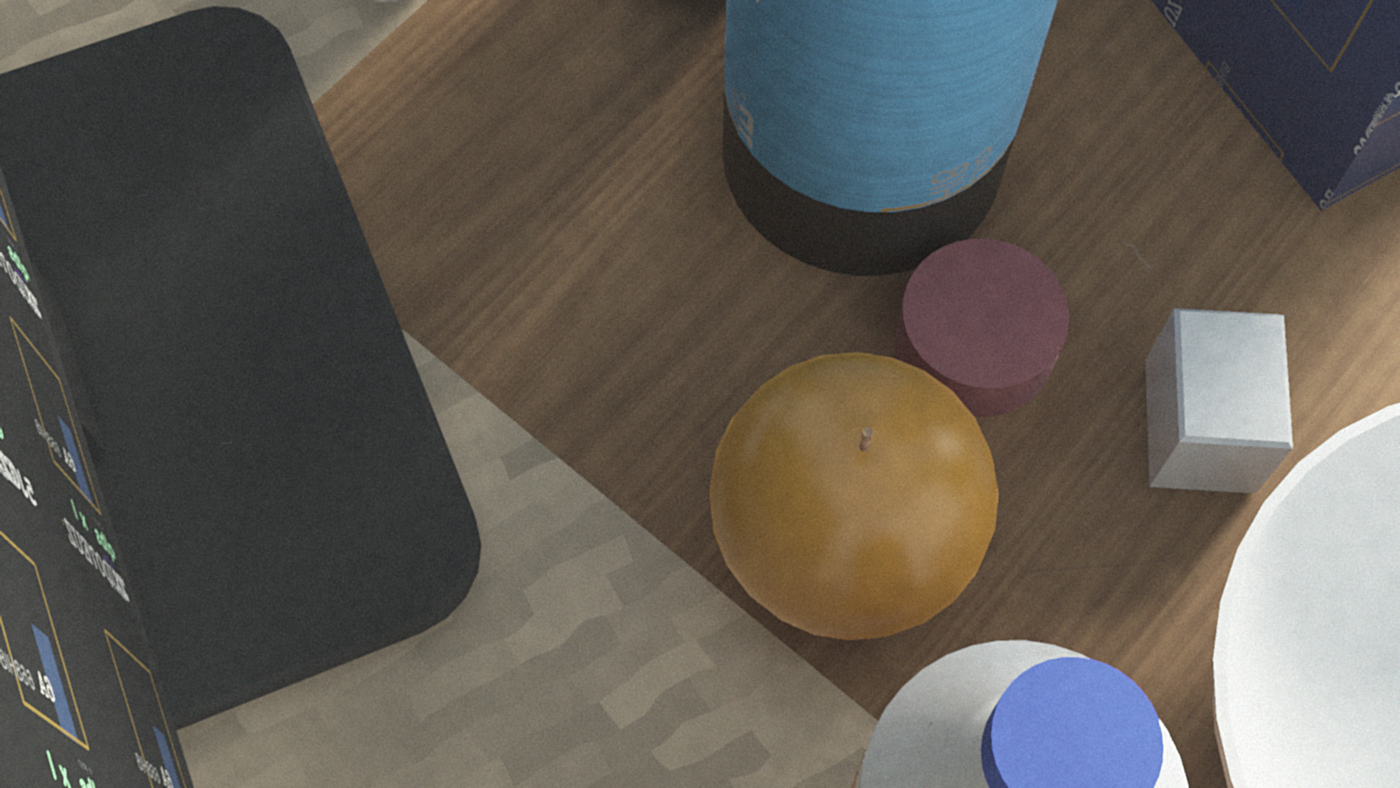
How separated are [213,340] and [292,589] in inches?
3.20

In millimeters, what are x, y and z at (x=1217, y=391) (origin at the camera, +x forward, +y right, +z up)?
(498, 141, 1)

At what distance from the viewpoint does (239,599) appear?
50.2 cm

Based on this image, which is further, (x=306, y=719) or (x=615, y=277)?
(x=615, y=277)

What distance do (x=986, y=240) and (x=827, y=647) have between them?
0.128 metres

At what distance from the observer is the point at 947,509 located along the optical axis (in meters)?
0.456

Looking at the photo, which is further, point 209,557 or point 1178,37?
point 1178,37

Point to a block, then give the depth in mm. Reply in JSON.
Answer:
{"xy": [1217, 401], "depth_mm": 496}

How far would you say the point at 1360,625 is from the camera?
0.504 metres

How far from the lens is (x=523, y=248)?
21.91 inches

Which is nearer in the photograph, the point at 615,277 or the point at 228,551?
the point at 228,551

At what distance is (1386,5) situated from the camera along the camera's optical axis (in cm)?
48.7

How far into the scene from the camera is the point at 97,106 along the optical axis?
1.853ft

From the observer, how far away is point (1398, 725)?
1.625 ft

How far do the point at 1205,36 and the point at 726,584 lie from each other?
233 mm

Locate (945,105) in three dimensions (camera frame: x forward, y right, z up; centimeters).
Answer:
(46.8, 6.3, 7.4)

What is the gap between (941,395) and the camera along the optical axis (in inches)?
18.60

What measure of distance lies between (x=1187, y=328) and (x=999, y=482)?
2.71 inches
